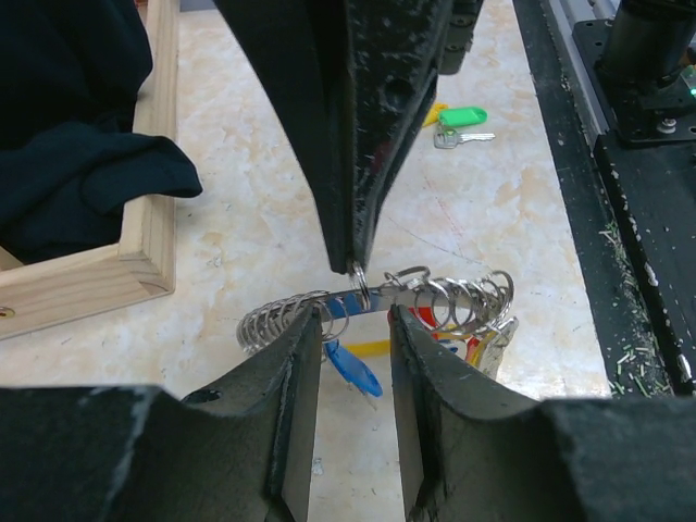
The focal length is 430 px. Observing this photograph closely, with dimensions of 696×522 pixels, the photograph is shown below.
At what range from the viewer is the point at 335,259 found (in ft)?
0.510

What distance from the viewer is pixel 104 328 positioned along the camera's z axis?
12.01 inches

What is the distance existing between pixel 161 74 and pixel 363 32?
43.1 centimetres

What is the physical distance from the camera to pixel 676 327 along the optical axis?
253 mm

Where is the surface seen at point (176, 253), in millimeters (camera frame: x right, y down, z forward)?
(-142, -6, 339)

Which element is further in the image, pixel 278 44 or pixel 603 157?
pixel 603 157

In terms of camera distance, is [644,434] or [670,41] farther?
[670,41]

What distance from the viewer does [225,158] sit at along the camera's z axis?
0.404m

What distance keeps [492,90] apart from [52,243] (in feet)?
1.327

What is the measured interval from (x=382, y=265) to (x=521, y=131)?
187 mm

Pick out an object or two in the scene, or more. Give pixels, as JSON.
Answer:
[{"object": "keyring", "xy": [457, 303]}]

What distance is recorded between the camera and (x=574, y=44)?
1.458ft

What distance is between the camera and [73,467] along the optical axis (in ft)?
0.100

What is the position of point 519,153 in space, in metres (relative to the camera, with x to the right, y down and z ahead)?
(0.141, -0.092, 0.359)

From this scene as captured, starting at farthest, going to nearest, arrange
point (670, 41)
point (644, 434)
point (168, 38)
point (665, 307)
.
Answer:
point (168, 38) → point (670, 41) → point (665, 307) → point (644, 434)

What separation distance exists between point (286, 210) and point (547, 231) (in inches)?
8.01

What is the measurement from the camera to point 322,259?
31.9cm

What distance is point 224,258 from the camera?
33.1 cm
